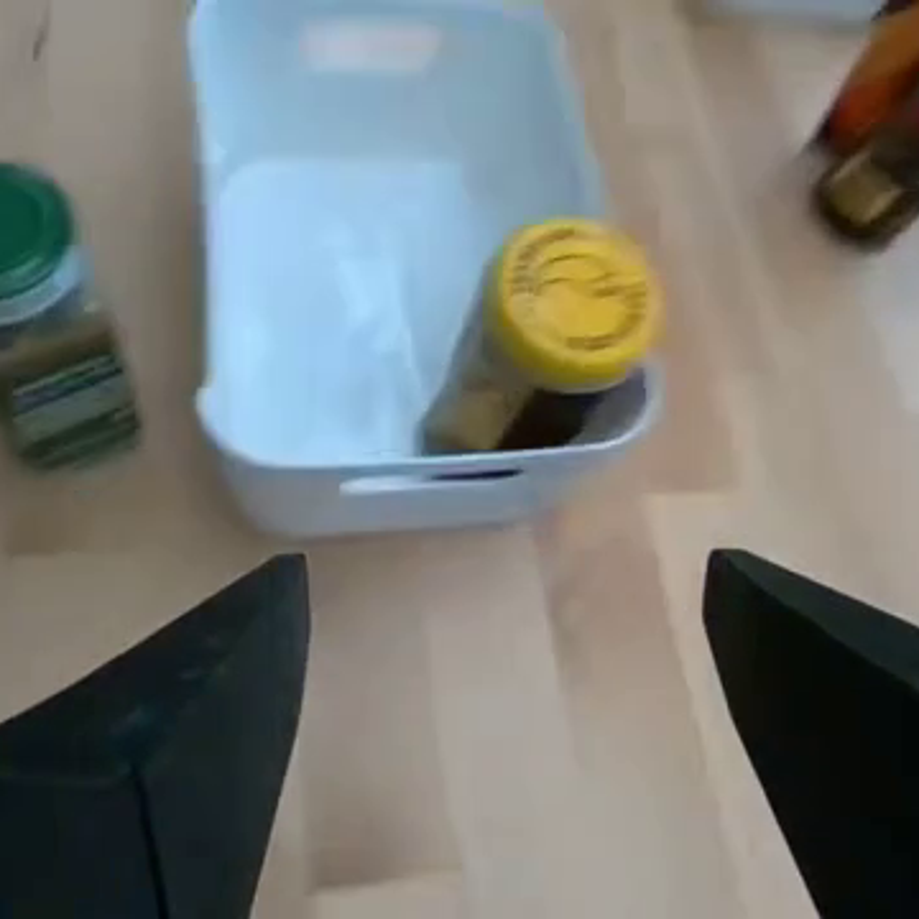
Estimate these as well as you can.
Q1. Looking from the gripper camera, is the tray at (373, 284) or the green-lidded jar at (16, 307) the one closer to the fingertips?
A1. The green-lidded jar

Q2. Which is it for the tray at (373, 284) to reach the yellow-lidded jar at (555, 328): farther from the camera, or closer to it?
A2. Closer

Q3. Across the image, toward the yellow-lidded jar at (555, 328), which way does the green-lidded jar at (16, 307) need to go? Left or right?
A3. Right

